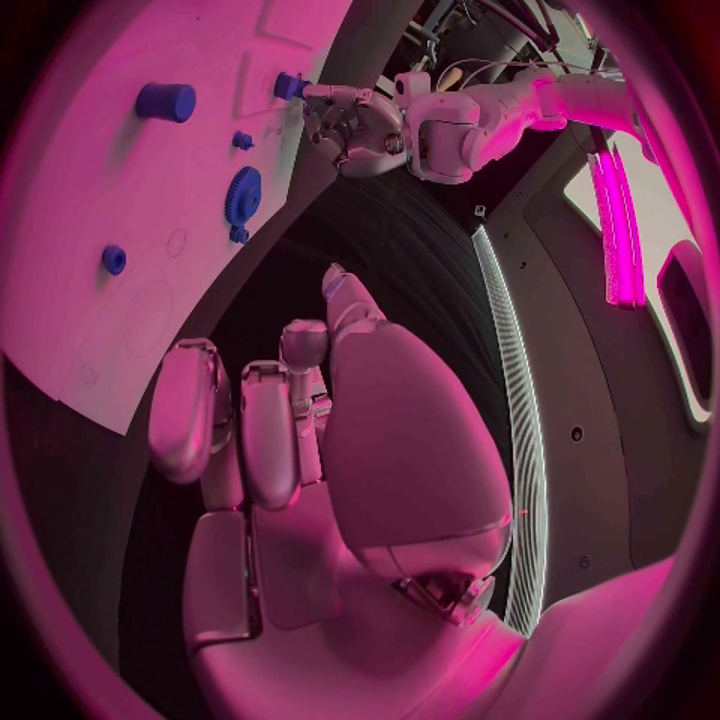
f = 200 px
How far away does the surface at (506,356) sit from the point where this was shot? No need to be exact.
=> 1.5 meters
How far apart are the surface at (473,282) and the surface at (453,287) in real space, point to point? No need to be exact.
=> 0.6 meters
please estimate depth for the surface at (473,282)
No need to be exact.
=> 1.8 meters
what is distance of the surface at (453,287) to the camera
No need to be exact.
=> 1.4 meters
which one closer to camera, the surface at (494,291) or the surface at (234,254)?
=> The surface at (234,254)
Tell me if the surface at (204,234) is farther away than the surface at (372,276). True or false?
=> False
